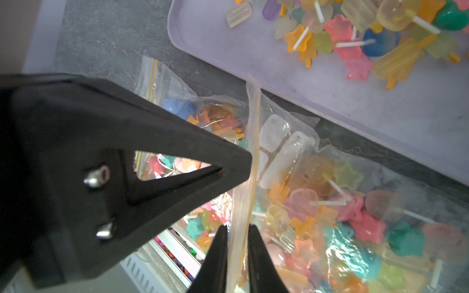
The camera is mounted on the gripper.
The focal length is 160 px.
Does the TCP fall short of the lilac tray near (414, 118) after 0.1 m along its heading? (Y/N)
N

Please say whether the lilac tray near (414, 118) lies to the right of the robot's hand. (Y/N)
Y

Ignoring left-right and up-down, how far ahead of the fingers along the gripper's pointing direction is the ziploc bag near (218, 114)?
~0.109 m

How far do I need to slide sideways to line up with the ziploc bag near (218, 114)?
Left: 0.019 m

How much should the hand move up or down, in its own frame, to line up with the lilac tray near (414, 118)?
Up: 0.048 m

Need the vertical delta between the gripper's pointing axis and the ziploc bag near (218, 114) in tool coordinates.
Up: 0.034 m

